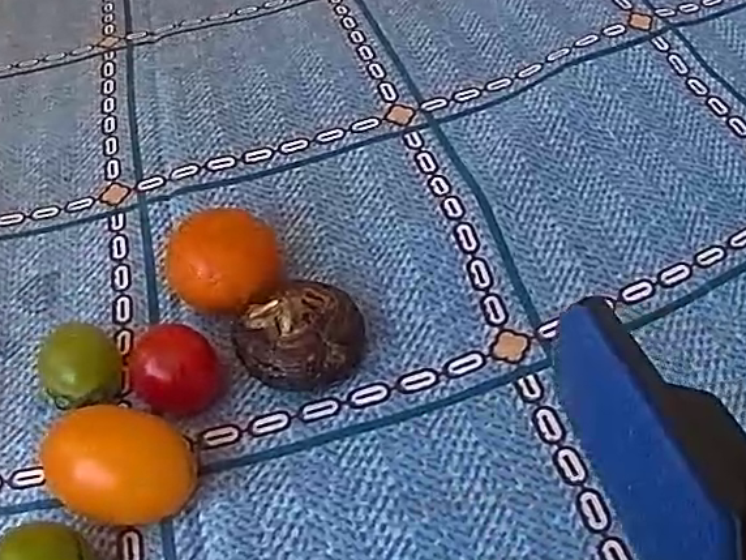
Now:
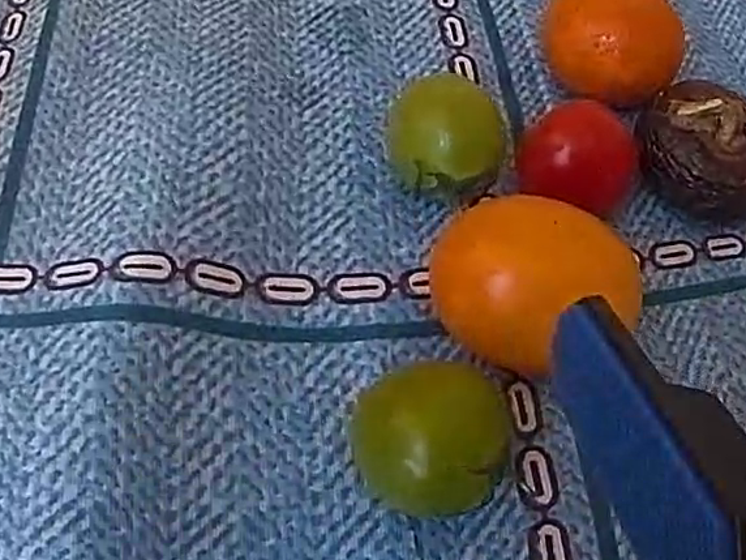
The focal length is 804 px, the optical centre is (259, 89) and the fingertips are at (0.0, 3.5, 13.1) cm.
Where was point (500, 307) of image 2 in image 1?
[74, 484]
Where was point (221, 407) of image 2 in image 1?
out of view
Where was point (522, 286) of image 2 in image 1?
[98, 470]
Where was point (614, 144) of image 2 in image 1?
[191, 351]
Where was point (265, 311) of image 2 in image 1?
out of view
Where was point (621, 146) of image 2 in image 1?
[199, 352]
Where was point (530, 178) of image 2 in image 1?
[136, 387]
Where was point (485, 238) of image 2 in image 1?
[66, 440]
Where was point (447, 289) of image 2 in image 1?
[48, 474]
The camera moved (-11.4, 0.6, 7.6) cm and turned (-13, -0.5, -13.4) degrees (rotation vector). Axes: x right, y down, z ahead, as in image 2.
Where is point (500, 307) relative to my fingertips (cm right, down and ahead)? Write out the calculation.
Match in image 1: (74, 484)
Lens distortion: too large to triangulate
Depth ~ 14.2 cm
Right of the camera ~ 4.5 cm
Down from the camera ~ 4.1 cm
Offset = (right, down, depth) - fingertips = (4.5, 4.1, 14.2) - (0.0, 3.5, 13.1) = (4.5, 0.6, 1.1) cm
Between the fingers? maybe
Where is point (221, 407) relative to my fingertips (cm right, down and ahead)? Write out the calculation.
Match in image 1: out of view, so can't triangulate
Depth ~ 15.0 cm
Right of the camera ~ -0.8 cm
Down from the camera ~ 6.3 cm
Offset = (right, down, depth) - fingertips = (-0.8, 6.3, 15.0) - (0.0, 3.5, 13.1) = (-0.8, 2.8, 1.9) cm
Between the fingers? no
